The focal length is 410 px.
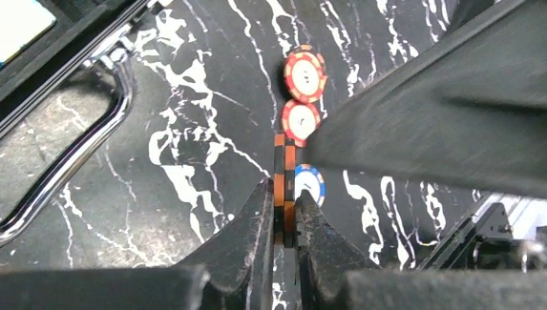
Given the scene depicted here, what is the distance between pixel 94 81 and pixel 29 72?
58mm

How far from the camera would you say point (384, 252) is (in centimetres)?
37.6

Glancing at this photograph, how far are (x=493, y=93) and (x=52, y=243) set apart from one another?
20.9 cm

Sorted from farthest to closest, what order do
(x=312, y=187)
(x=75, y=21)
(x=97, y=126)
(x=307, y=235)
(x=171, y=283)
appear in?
(x=312, y=187) > (x=97, y=126) > (x=75, y=21) > (x=307, y=235) > (x=171, y=283)

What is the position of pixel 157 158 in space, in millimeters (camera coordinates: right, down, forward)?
(-69, 2, 252)

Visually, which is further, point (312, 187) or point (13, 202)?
point (312, 187)

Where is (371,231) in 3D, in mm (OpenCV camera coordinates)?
(88, 68, 367)

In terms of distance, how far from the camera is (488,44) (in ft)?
0.350

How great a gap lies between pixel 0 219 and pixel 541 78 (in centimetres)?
22.7

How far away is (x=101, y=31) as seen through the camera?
0.205 meters

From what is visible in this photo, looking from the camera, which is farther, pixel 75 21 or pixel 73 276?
pixel 75 21

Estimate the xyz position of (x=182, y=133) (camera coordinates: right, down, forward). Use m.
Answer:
(-0.057, -0.014, 0.263)

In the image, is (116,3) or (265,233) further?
(116,3)

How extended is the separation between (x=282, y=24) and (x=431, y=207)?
25.0 cm

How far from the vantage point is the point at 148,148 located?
0.248 meters

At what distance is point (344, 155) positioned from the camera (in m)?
0.108

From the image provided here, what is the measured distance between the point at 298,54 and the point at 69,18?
0.552ft

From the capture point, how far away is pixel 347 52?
374mm

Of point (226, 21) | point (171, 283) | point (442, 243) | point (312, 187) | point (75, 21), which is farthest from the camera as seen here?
point (442, 243)

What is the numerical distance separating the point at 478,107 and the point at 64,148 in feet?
0.654

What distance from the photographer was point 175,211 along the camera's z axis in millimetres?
254

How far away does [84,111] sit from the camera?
0.228m

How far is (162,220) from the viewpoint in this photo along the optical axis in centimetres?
24.9
